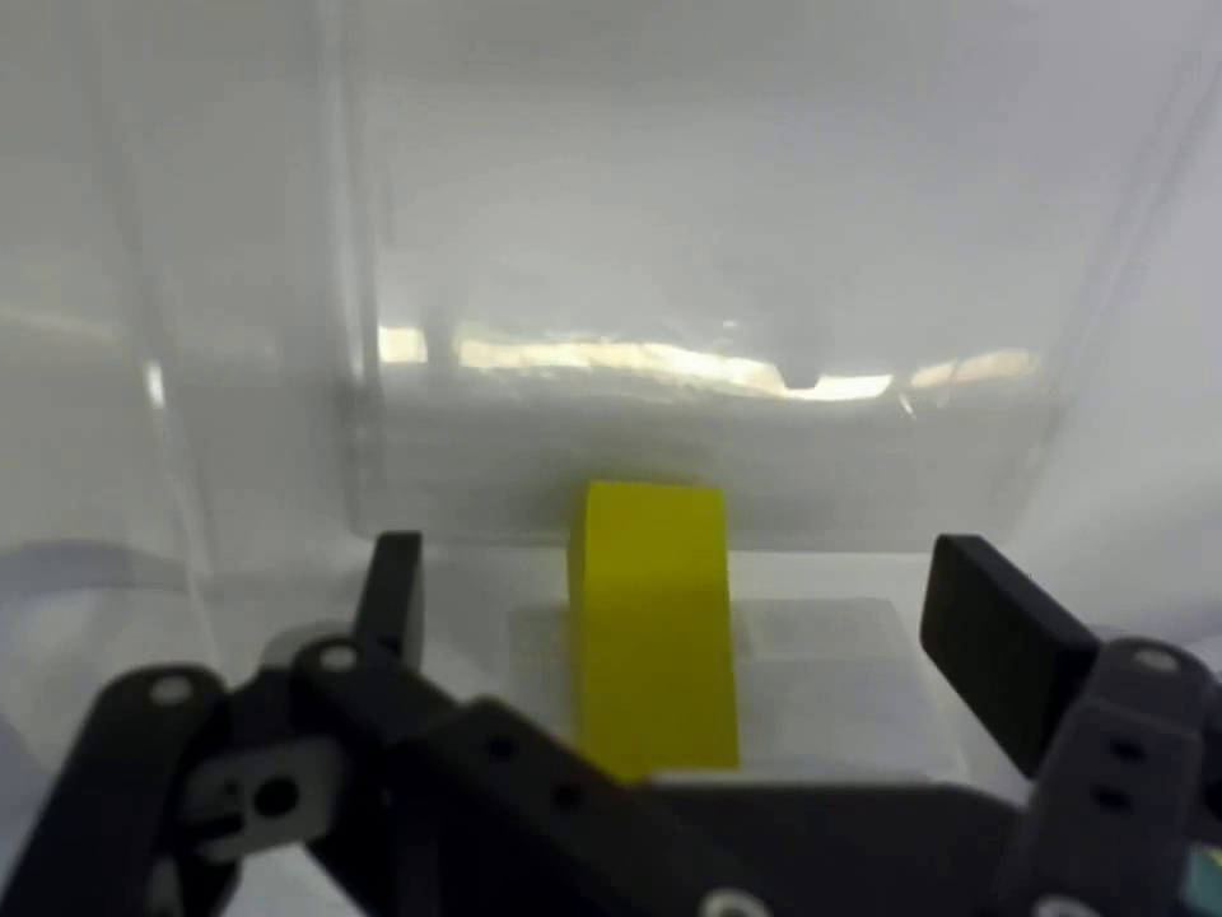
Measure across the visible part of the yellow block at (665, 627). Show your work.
Real size ≈ 2.9 cm
Edges: (571, 632), (729, 624)
Apparent size = sqrt((729 - 571)^2 + (632 - 624)^2) = 158 px
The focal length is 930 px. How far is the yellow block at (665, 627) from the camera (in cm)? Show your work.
Depth = focal length * real size / apparent size = 930 * 2.9 / 158 = 17.1 cm
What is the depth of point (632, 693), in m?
0.161
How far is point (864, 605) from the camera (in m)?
0.215
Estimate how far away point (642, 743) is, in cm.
15.7
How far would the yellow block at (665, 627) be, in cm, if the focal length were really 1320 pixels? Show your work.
Depth = focal length * real size / apparent size = 1320 * 2.9 / 158 = 24.2 cm
